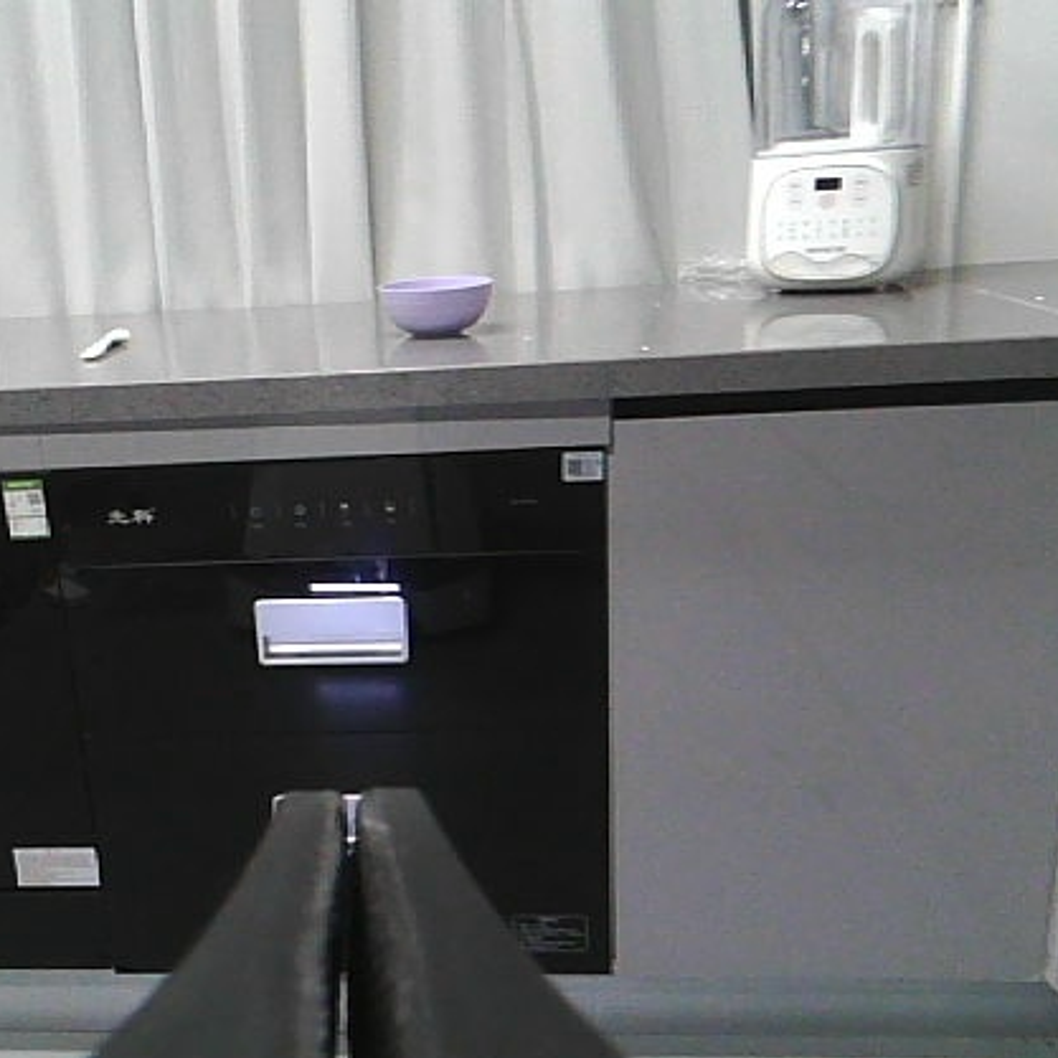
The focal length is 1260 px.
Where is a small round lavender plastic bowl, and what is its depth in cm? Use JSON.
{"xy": [437, 305], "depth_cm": 141.4}
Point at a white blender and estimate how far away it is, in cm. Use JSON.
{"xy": [843, 64], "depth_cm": 149.2}
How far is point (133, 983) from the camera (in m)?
1.537
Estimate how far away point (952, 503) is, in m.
1.209
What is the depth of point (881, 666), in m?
1.277
